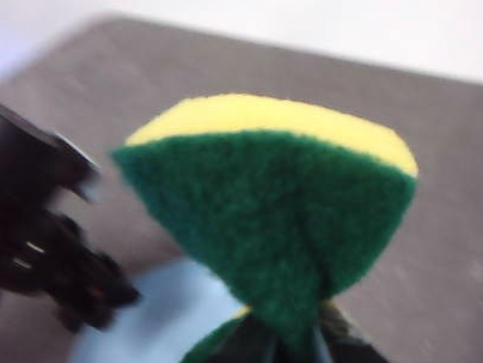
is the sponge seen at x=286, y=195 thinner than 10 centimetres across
Yes.
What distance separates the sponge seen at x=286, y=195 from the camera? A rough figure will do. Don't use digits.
Ten centimetres.
